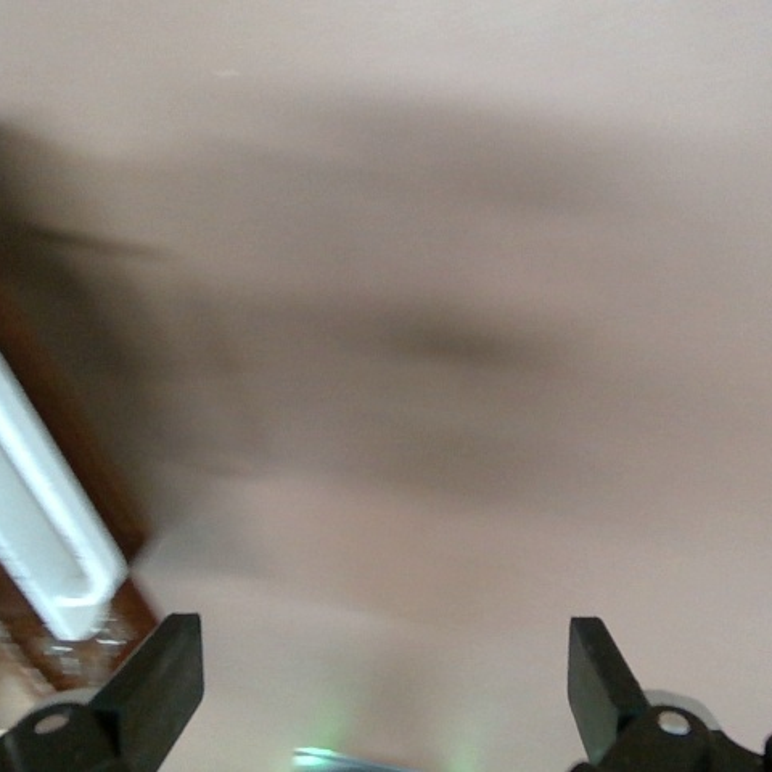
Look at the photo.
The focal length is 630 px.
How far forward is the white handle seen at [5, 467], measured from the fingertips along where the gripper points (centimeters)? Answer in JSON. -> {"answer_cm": 14.2}
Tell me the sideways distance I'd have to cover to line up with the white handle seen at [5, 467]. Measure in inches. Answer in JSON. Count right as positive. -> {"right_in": -7.6}
